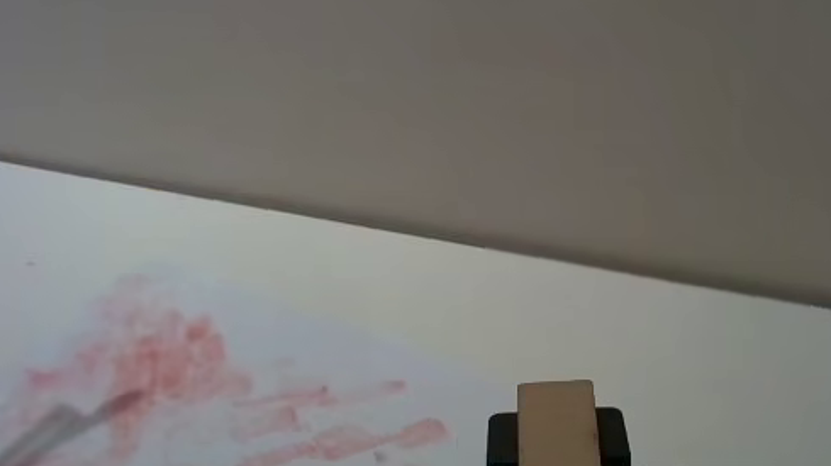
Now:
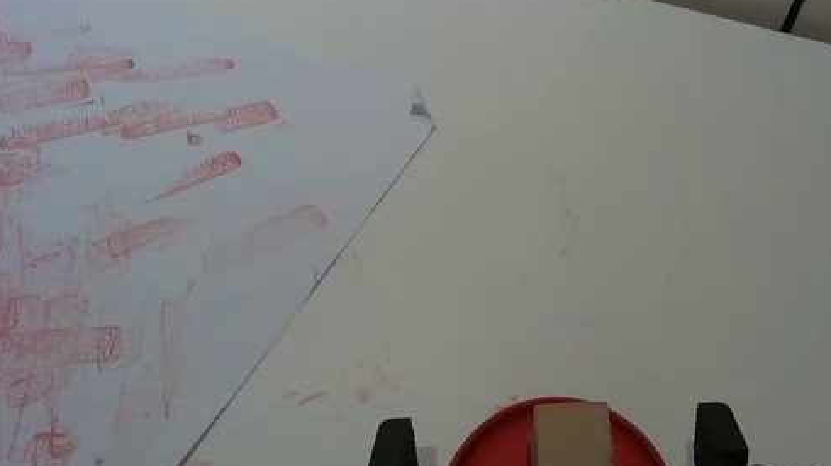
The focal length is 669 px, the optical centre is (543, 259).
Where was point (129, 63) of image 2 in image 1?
[323, 390]
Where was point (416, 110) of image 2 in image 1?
hidden
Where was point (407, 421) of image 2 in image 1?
out of view
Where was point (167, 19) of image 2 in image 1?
[348, 346]
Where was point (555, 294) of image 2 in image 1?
out of view
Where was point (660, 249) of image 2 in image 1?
out of view
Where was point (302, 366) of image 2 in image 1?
out of view
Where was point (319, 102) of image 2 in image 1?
[475, 415]
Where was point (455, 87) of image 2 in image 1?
hidden
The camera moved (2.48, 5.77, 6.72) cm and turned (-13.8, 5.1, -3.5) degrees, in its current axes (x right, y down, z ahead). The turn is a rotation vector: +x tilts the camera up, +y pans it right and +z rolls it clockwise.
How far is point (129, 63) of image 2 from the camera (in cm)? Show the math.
In image 1: (323, 390)
Lens distortion: small
Corrected for the turn = (323, 390) rotated by (13.8, -5.1, 3.5) degrees = (256, 213)
Disparity in y = 213 - 63 = 150 px
Pixels from centre = 213 - 259 = -46 px
Depth = (focal length * move down - pixels from centre * move ahead) / disparity = (669 * 5.77 - (-46) * 6.72) / 150 = (3860.13 - (-309.12)) / 150 = 4169.25 / 150 = 27.8 cm
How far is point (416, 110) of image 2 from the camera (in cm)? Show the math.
In image 1: hidden, so can't triangulate
Depth: about 27.1 cm
